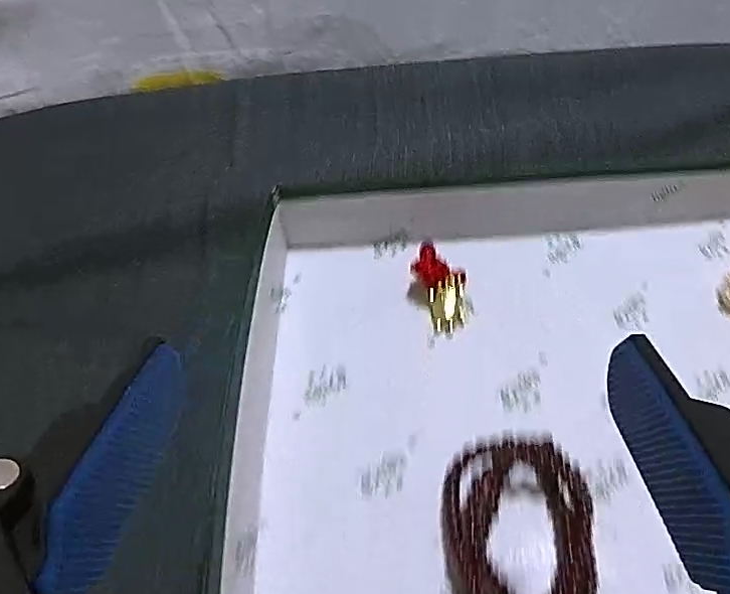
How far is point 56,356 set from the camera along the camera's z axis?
255 millimetres

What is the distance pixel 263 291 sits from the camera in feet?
0.78

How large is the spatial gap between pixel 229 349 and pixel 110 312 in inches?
2.62

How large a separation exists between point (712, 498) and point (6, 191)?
0.40m

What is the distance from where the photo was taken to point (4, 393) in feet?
0.79

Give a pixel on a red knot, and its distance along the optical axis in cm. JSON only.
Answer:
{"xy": [439, 291], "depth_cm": 24.7}

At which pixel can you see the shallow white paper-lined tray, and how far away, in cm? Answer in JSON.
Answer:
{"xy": [598, 213], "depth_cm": 25.8}

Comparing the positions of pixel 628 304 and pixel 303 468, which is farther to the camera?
pixel 628 304

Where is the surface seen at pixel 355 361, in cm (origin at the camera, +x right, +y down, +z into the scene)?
(-0.4, 2.5, 23.9)

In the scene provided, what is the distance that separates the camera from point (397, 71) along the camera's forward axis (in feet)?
1.25

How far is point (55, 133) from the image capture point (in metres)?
0.38

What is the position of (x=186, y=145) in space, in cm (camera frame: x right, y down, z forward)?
(-10.8, -8.8, 35.4)

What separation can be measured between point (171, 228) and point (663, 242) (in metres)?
0.24

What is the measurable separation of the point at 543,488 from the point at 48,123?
395 mm

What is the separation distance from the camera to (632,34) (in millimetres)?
380

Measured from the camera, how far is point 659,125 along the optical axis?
325 millimetres

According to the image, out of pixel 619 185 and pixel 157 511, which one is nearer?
pixel 157 511

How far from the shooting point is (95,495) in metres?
0.08

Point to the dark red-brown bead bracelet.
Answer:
(523, 526)

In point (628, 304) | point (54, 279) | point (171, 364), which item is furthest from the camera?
point (54, 279)
